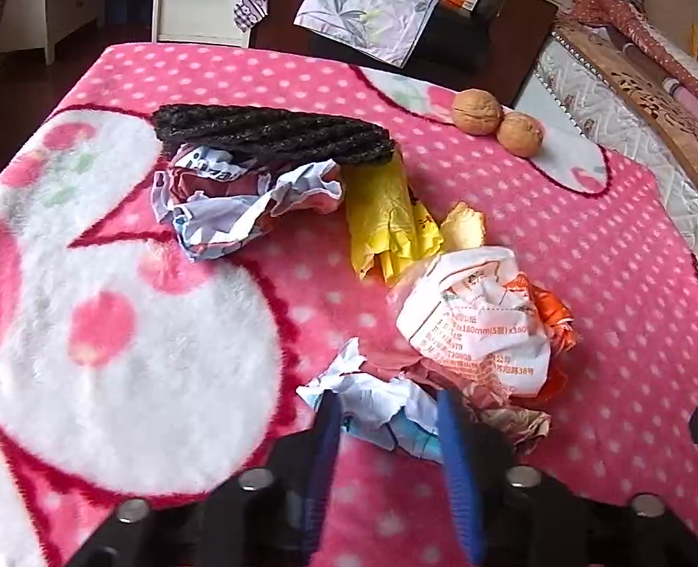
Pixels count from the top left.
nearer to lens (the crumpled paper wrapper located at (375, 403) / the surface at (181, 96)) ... the crumpled paper wrapper located at (375, 403)
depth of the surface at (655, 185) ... 33.1 centimeters
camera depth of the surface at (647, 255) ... 25.9 centimeters
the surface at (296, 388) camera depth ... 14.4 centimeters
